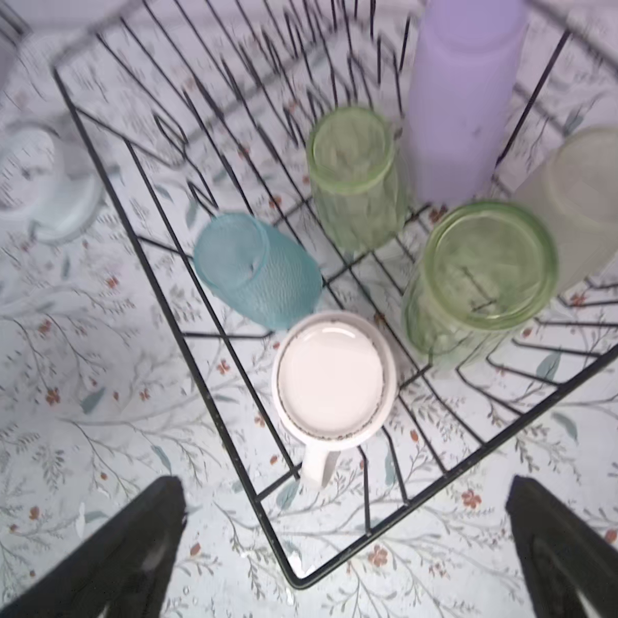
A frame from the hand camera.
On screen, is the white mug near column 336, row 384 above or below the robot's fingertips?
Above

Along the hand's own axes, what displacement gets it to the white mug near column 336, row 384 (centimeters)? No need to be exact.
Left 1 centimeter, down 5 centimeters and forward 11 centimeters

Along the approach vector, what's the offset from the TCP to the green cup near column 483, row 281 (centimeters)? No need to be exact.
About 8 centimeters

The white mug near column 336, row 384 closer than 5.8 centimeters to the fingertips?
No

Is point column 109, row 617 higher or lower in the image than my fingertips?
Lower

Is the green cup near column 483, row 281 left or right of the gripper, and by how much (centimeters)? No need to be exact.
Right 6 centimeters

